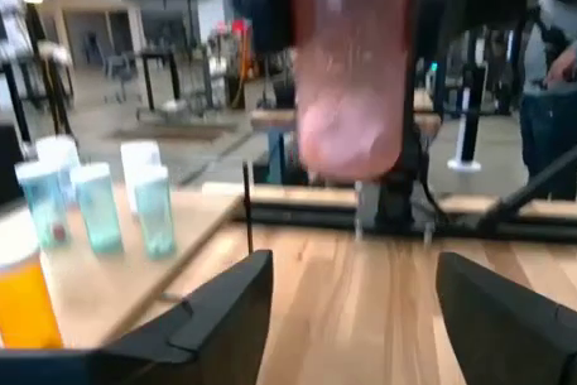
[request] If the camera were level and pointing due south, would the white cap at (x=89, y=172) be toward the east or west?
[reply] East
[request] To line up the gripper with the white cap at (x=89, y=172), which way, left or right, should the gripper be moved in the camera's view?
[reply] Left
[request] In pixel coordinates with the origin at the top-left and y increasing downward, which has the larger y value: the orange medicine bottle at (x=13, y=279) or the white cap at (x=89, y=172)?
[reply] The orange medicine bottle
